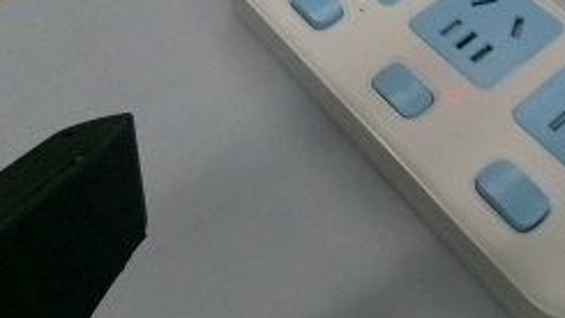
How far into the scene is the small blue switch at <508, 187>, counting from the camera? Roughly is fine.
0.13 m.
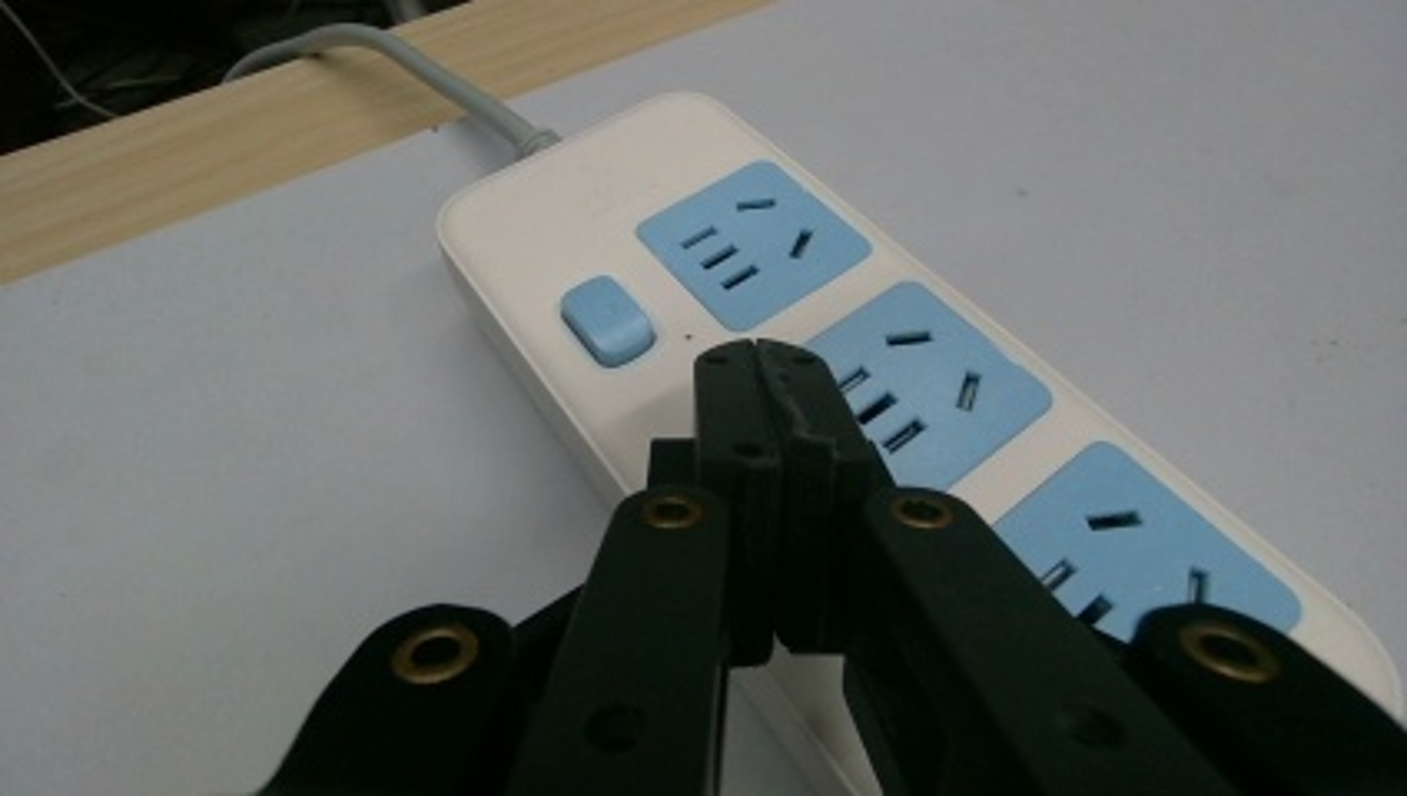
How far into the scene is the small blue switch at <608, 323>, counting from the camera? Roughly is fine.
0.13 m.
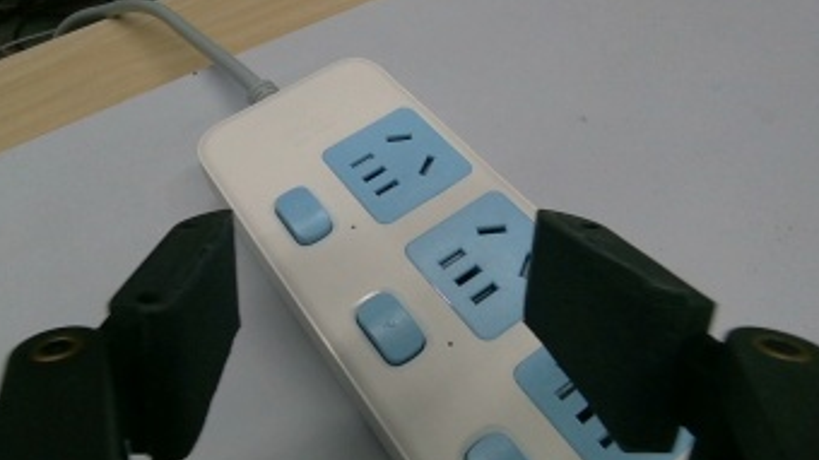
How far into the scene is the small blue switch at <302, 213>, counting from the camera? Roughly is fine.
0.15 m.
